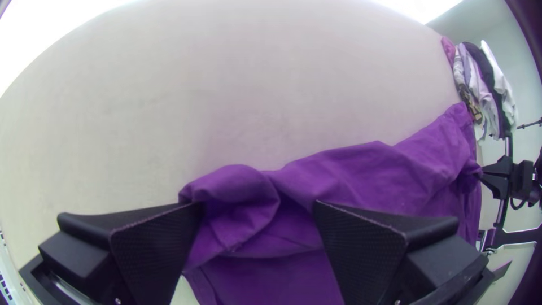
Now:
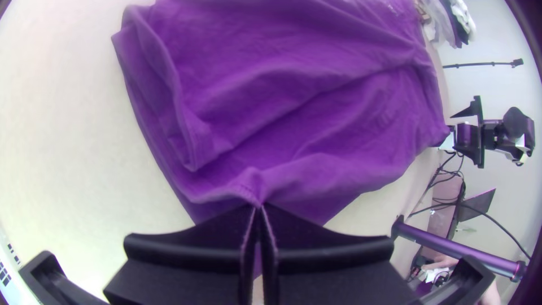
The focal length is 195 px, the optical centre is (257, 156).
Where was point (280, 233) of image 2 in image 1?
on the gripper
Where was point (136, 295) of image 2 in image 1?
on the gripper
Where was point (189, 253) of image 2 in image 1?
on the gripper
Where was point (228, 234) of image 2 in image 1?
on the gripper
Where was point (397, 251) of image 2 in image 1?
out of view
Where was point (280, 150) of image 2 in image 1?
out of view
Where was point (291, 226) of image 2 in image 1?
on the gripper
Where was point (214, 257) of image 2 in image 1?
on the gripper
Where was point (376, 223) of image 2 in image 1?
out of view
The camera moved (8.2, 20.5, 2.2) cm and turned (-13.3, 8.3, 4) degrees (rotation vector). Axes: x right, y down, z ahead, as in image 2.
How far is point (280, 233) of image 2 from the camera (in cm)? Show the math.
Same point in image 1: it moves with the camera, so can't triangulate
Estimated depth ≈ 5.6 cm
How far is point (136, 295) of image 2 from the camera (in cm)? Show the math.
Same point in image 1: it moves with the camera, so can't triangulate
Estimated depth ≈ 2.8 cm
